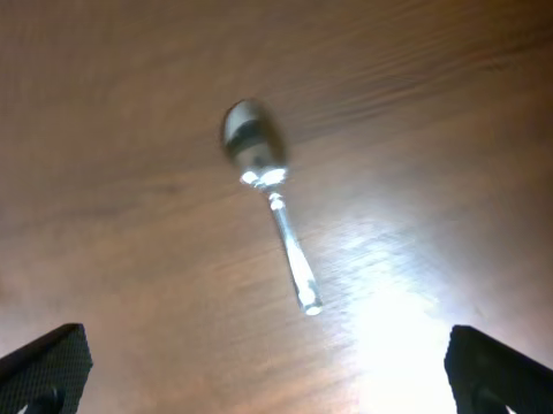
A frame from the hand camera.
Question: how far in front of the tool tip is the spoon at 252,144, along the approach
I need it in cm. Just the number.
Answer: 20.4

